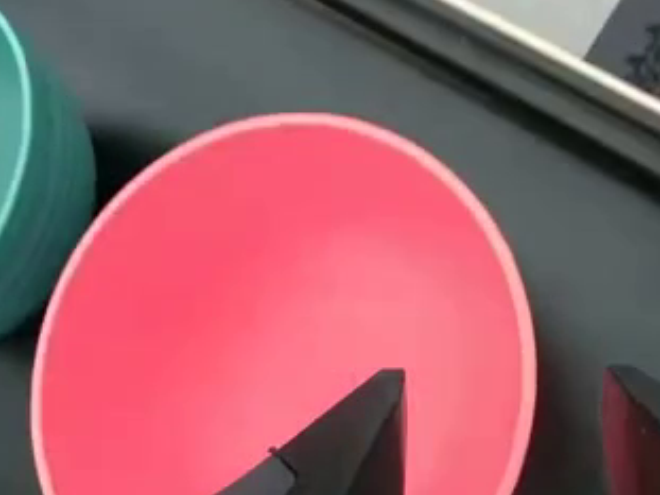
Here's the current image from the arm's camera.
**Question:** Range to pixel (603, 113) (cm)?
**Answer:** 24.2

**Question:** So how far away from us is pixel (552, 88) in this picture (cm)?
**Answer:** 25.3

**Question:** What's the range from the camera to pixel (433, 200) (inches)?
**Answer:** 8.1

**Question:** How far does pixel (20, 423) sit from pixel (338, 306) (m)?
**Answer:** 0.148

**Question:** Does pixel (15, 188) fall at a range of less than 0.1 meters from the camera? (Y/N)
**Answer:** N

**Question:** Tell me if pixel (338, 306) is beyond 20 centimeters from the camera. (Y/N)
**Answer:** Y

